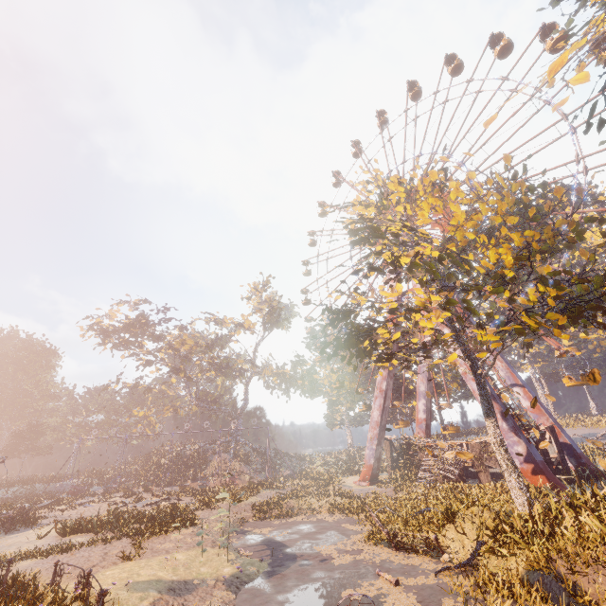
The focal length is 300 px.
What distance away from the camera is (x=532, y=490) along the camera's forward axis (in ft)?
58.8

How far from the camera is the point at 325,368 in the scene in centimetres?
6850

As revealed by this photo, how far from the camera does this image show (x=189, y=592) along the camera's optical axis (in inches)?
386

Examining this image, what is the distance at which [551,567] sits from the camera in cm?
848

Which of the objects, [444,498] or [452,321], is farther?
[444,498]

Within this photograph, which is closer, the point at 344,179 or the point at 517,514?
the point at 517,514

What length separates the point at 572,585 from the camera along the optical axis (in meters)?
8.08

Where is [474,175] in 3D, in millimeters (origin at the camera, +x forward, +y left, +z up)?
(14281, -8100, 6003)

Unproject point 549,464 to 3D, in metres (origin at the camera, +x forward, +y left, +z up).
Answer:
(20.98, -17.08, -11.18)

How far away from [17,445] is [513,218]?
75022mm

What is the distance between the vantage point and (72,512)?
22.5 meters

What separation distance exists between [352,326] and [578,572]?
9.87m

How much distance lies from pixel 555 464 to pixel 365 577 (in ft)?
67.8

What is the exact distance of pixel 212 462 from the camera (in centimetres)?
4278

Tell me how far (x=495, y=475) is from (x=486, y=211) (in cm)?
2555

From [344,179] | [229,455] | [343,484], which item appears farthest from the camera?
[344,179]

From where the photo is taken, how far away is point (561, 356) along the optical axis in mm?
23250

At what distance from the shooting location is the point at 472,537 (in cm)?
1150

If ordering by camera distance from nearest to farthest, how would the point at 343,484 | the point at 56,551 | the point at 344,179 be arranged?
the point at 56,551
the point at 343,484
the point at 344,179

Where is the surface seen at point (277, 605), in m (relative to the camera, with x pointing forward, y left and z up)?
(9.06, 0.75, -9.05)

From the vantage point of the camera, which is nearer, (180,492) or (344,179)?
(180,492)

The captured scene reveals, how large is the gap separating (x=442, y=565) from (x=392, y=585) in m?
2.64

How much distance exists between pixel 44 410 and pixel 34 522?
56.8 m
